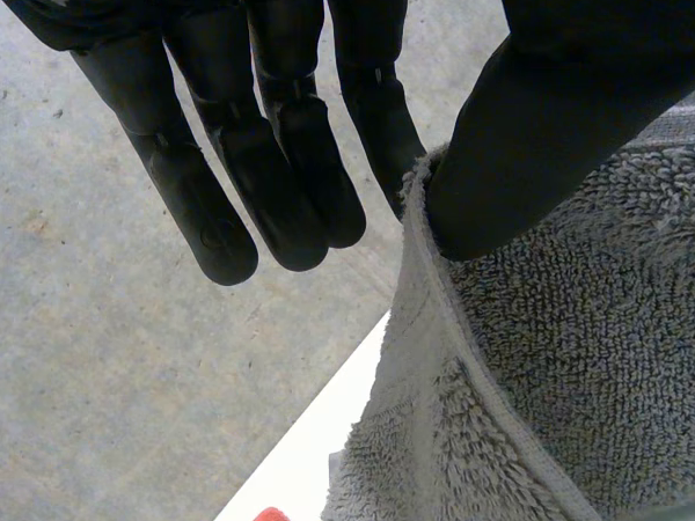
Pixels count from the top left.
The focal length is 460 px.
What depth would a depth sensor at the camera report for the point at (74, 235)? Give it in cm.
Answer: I'd estimate 55.9 centimetres.
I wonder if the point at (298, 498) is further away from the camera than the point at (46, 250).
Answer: No
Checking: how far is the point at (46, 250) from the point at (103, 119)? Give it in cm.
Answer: I get 17.9 centimetres.
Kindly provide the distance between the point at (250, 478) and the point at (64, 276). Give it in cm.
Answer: Around 34.9 centimetres.
